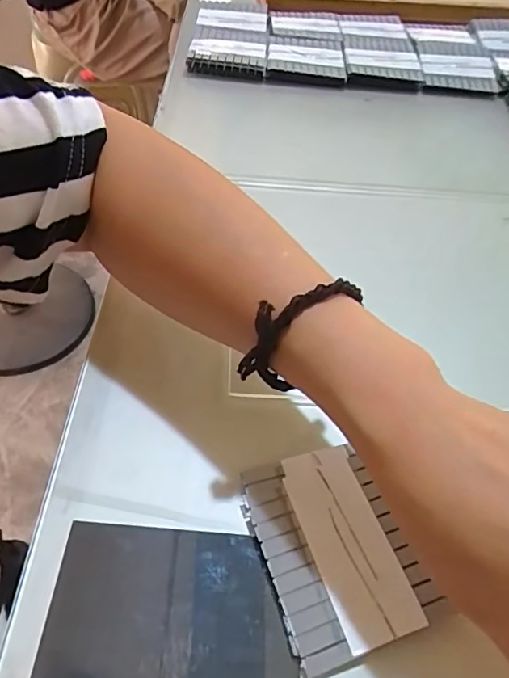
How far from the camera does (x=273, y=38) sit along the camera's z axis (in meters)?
0.573

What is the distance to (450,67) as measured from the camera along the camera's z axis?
56.2cm

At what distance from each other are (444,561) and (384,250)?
0.349 metres

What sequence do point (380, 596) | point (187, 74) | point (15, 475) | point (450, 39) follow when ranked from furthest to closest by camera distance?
point (15, 475) → point (450, 39) → point (187, 74) → point (380, 596)

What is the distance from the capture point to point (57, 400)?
1.179 meters

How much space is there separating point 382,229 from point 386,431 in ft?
1.032

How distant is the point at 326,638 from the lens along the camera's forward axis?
21.6 centimetres

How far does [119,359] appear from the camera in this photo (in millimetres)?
311

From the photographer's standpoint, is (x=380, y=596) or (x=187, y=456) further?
(x=187, y=456)

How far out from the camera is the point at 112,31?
115.1 centimetres

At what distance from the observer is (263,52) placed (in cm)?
53.9

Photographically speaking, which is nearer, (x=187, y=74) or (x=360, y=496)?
(x=360, y=496)

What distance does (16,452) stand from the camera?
107.8 centimetres

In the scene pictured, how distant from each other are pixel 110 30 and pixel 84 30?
61mm

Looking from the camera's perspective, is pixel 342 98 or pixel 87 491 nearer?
pixel 87 491

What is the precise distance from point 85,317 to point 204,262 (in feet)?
3.771

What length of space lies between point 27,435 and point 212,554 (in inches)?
39.20

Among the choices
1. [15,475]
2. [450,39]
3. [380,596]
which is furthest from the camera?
[15,475]

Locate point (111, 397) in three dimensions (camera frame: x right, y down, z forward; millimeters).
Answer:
(-80, 32, 286)

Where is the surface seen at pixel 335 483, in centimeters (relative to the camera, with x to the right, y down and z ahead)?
(4.0, 7.1, 25.5)

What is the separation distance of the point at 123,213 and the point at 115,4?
117.0 centimetres

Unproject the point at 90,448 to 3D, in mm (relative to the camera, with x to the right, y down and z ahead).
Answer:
(-85, 56, 267)

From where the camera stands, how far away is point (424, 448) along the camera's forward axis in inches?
7.27
